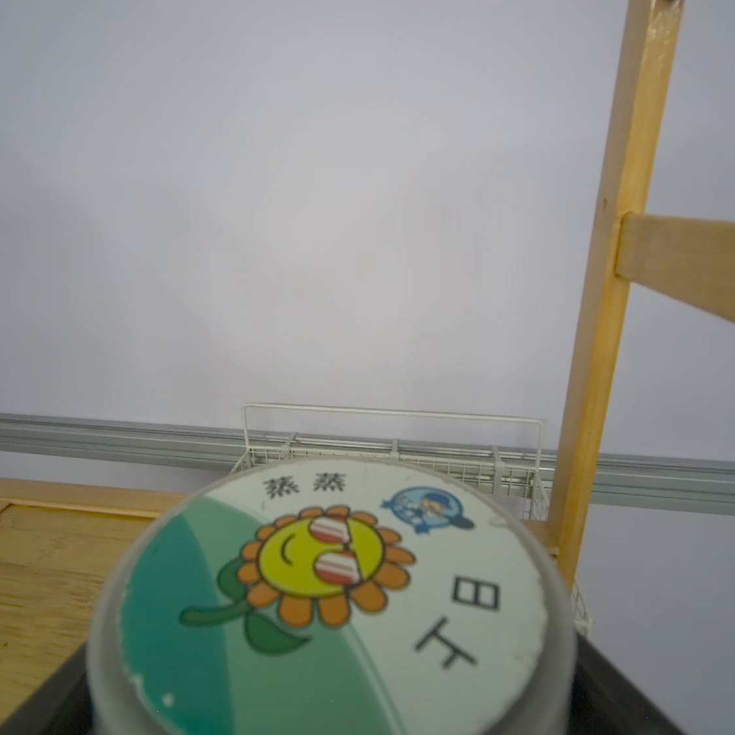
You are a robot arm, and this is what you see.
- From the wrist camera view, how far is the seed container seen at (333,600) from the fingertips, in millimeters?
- around 32 mm
